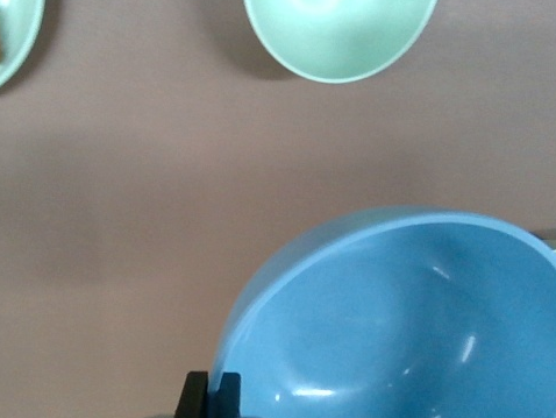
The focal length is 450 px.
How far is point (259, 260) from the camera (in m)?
0.443
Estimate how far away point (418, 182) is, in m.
0.428
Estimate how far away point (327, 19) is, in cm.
34.5
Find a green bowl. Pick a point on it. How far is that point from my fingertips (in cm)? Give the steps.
Where the fingertips would meet: pixel (212, 414), depth ≈ 16.4 cm
Green bowl: pixel (336, 20), depth ≈ 34.5 cm
Forward = object depth − fingertip depth = 34.5 − 16.4 = 18.1 cm
Right of the fingertips ≈ 8.4 cm
Down from the fingertips ≈ -23.4 cm
Distance = √(forward² + right² + down²) = √(18.1² + 8.4² + (-23.4)²) = 30.8 cm
